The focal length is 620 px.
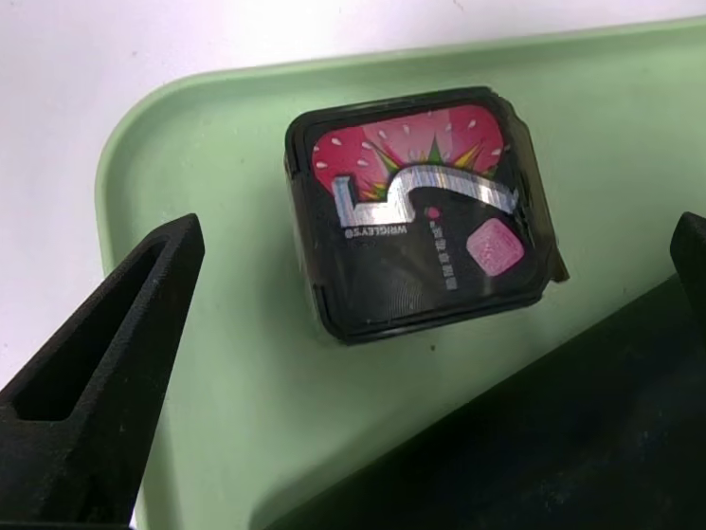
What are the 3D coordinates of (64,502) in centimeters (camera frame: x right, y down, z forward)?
(-3.1, 2.6, 6.9)

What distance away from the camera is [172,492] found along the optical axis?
0.173 metres

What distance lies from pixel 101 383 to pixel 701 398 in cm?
13.9

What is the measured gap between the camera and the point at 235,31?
0.639 ft

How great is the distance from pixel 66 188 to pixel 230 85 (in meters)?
0.057

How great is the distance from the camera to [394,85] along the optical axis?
0.628ft

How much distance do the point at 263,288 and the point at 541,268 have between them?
0.315ft

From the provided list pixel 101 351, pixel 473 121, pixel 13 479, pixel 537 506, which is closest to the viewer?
pixel 13 479

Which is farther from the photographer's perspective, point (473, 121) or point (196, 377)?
point (196, 377)

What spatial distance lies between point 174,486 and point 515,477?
0.093 m

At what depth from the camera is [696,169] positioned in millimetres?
198

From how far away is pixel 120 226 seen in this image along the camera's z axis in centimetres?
18.0

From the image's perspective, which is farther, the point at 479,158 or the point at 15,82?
the point at 15,82

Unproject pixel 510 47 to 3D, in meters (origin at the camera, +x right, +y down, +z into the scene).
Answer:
(0.051, -0.070, 0.194)

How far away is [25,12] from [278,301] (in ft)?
0.386

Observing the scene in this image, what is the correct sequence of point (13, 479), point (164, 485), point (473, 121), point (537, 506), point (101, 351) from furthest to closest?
point (164, 485), point (537, 506), point (473, 121), point (101, 351), point (13, 479)

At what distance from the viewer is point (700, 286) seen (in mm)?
104

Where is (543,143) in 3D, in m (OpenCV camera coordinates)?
(0.062, -0.039, 0.195)

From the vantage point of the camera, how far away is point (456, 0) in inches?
7.97

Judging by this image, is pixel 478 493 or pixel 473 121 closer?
pixel 473 121

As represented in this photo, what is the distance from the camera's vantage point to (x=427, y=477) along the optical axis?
0.488 ft

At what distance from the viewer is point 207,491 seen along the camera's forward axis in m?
0.173

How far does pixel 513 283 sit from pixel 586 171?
107mm
